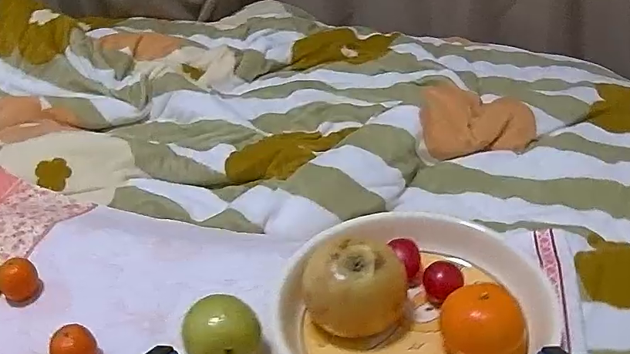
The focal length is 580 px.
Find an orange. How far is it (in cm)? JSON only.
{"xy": [483, 323], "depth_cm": 35.9}
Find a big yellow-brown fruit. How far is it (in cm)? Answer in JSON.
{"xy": [355, 287], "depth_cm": 37.0}
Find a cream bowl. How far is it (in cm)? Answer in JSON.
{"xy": [539, 283], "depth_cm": 40.4}
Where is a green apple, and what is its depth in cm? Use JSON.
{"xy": [223, 333], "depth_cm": 35.8}
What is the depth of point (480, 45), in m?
1.33
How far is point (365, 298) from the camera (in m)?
0.37
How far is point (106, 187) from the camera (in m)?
0.87
